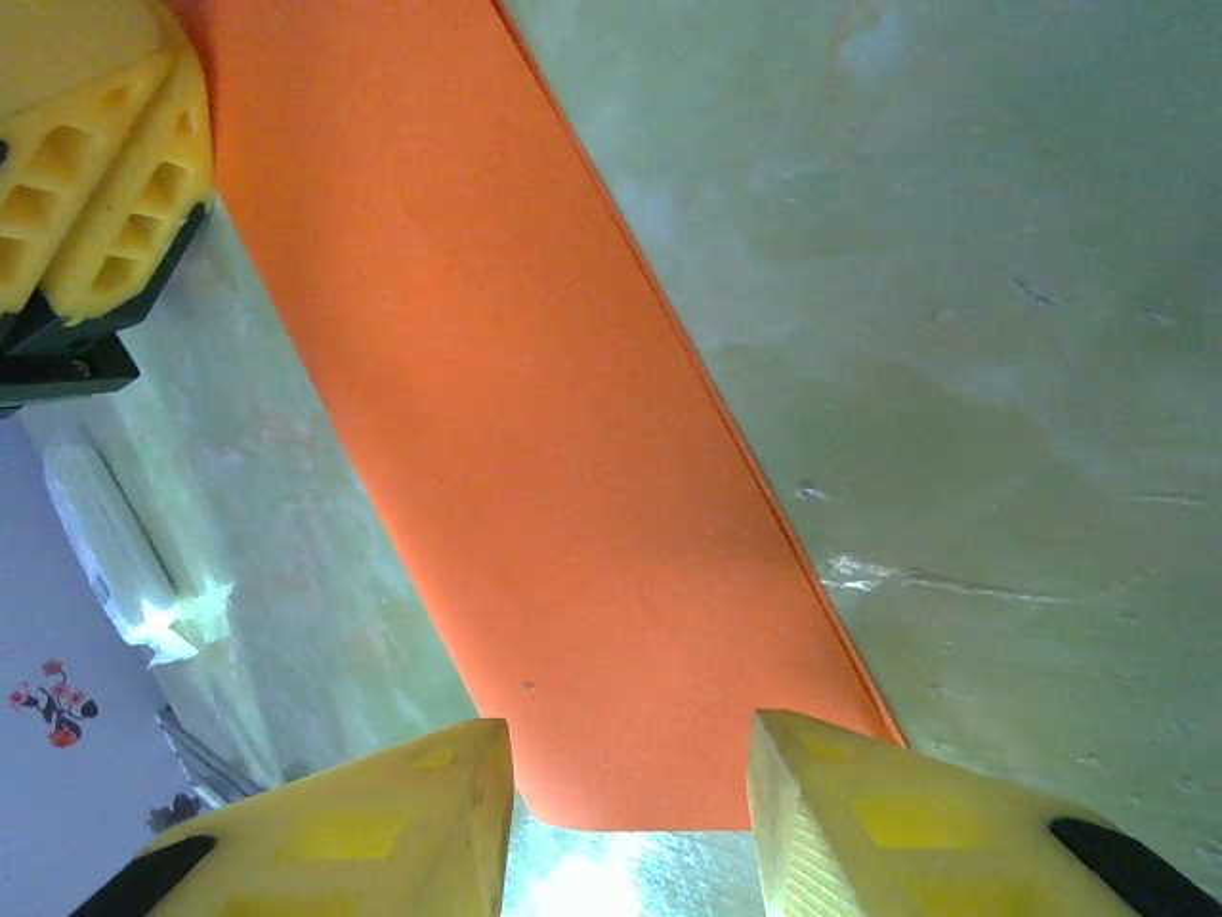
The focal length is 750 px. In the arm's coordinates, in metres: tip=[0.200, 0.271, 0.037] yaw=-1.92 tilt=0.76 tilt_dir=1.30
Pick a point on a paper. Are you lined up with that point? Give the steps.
Paper: at (537, 440)
Where the gripper would land if lowered straight down: (744, 648)
Error right in the picture ~ -0.041 m
Error up in the picture ~ 0.022 m
Picture right, in the arm's axes = (cos(yaw), sin(yaw)) = (cos(-1.92), sin(-1.92)) = (-0.342, -0.940)
Picture up, in the arm's axes = (-sin(yaw), cos(yaw)) = (0.940, -0.342)
Move = error right * picture right + error up * picture up = -0.041 * (-0.342, -0.940) + 0.022 * (0.940, -0.342) = (0.035, 0.031) m
New position = tip + move = (0.200, 0.271) + (0.035, 0.031) = (0.235, 0.302) m
Distance to move = sqrt(0.035**2 + 0.031**2) = 0.047 m
Lined up (within 0.02 m)? 0.047 >= 0.02, so no
